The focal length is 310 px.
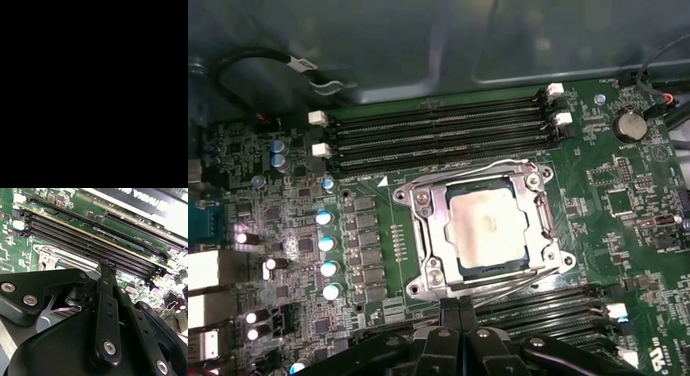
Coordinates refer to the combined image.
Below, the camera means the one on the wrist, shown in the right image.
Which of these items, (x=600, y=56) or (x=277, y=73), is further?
(x=600, y=56)

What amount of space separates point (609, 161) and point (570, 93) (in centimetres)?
5.4

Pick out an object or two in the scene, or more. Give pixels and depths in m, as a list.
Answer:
- cpu cover (534, 223): 0.186 m

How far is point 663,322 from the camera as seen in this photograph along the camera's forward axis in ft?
0.611

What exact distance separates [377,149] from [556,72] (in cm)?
12.9

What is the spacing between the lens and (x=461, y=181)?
18.8 centimetres

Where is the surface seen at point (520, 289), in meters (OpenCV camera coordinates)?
(0.049, 0.057, 0.181)

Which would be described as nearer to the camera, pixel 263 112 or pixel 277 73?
pixel 277 73

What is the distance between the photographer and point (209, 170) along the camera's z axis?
0.542 feet

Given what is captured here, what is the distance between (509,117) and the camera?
0.202 metres

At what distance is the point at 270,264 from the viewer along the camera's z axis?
0.164 meters

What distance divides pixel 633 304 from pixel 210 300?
0.231m

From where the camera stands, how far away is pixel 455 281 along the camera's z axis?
175 millimetres

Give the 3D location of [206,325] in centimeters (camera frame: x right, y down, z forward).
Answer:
(-10.7, 6.3, 14.3)

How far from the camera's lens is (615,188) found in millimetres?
203

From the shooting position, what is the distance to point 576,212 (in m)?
0.196

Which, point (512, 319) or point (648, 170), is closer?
point (512, 319)

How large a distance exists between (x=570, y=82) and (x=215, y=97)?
21.9 centimetres
